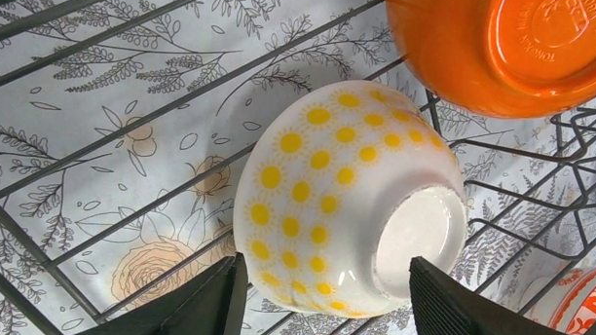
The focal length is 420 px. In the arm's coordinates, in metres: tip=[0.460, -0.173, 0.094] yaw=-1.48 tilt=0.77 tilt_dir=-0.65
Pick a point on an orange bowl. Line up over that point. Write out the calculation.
Orange bowl: at (519, 40)
Where the gripper would land: (304, 246)
Error right in the picture ≈ 0.070 m
Error up in the picture ≈ 0.074 m
Picture right, in the arm's axes = (cos(yaw), sin(yaw)) = (cos(-1.48), sin(-1.48)) = (0.091, -0.996)
Picture up, in the arm's axes = (-sin(yaw), cos(yaw)) = (0.996, 0.091)
Move = error right × picture right + error up × picture up = 0.070 × (0.091, -0.996) + 0.074 × (0.996, 0.091) = (0.080, -0.063) m
Target = tip + move = (0.460, -0.173) + (0.080, -0.063) = (0.540, -0.236) m
Distance to move = √(0.080² + (-0.063)²) = 0.102 m
Lined up before moving (within 0.02 m)? 0.102 ≥ 0.02, so no
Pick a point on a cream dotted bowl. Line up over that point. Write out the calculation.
Cream dotted bowl: at (351, 201)
Where the gripper would land: (304, 246)
Error right in the picture ≈ 0.017 m
Error up in the picture ≈ 0.018 m
Picture right, in the arm's axes = (cos(yaw), sin(yaw)) = (cos(-1.48), sin(-1.48)) = (0.091, -0.996)
Picture up, in the arm's axes = (-sin(yaw), cos(yaw)) = (0.996, 0.091)
Move = error right × picture right + error up × picture up = 0.017 × (0.091, -0.996) + 0.018 × (0.996, 0.091) = (0.019, -0.015) m
Target = tip + move = (0.460, -0.173) + (0.019, -0.015) = (0.479, -0.188) m
Distance to move = √(0.019² + (-0.015)²) = 0.024 m
Lined up before moving (within 0.02 m)? 0.024 ≥ 0.02, so no
